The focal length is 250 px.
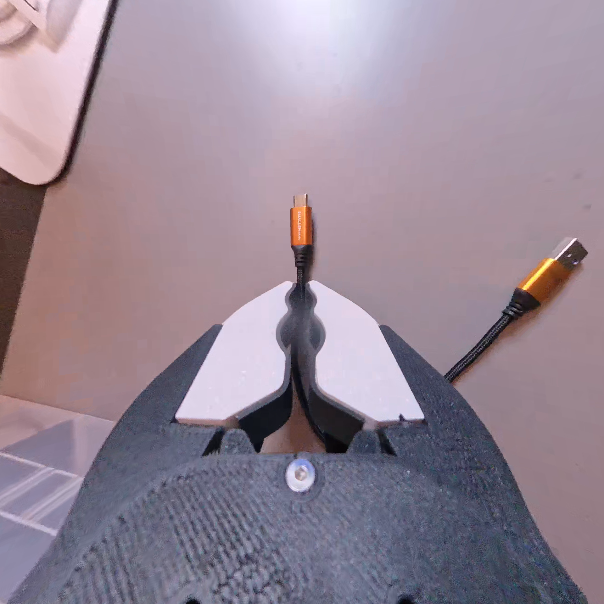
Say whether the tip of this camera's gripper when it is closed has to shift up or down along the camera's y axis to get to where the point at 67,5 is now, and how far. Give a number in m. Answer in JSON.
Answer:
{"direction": "up", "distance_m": 0.172}

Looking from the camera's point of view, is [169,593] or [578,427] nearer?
[169,593]

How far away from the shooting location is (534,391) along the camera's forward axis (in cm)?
12.9

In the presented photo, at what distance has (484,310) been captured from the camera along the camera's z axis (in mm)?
131

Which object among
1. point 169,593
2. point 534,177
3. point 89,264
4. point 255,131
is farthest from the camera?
point 89,264

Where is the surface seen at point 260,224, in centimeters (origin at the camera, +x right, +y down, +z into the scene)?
(-2.5, -4.6, 15.2)

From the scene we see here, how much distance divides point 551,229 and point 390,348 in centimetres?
10.8

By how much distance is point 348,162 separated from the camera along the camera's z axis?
5.40 inches

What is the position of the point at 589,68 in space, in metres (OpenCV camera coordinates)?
(0.126, -0.103, 0.111)

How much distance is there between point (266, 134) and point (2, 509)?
22.3 centimetres

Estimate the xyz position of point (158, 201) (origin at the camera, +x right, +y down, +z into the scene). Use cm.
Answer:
(-9.3, -6.5, 16.4)

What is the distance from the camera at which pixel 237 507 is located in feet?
0.149

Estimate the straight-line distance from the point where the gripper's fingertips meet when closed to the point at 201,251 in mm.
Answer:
70

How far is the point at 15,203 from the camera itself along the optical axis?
0.189 metres

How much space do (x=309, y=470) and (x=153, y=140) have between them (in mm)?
198

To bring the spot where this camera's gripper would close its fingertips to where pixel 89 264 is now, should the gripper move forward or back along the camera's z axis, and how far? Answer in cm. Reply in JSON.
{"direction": "forward", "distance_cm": 3.8}

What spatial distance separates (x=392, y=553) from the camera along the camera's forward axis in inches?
1.60

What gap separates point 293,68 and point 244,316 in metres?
0.139

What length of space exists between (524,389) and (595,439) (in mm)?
39

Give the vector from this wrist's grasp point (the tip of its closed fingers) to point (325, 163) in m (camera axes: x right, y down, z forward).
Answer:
(0.013, -0.067, -0.004)

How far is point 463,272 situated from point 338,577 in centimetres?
13.4

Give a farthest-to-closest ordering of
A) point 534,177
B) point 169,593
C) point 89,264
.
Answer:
point 89,264 → point 534,177 → point 169,593

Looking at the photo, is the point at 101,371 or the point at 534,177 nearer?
the point at 534,177

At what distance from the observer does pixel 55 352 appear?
199 millimetres

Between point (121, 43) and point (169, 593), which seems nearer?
point (169, 593)

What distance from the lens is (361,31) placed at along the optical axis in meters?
0.128

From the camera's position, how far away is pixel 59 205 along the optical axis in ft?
0.594
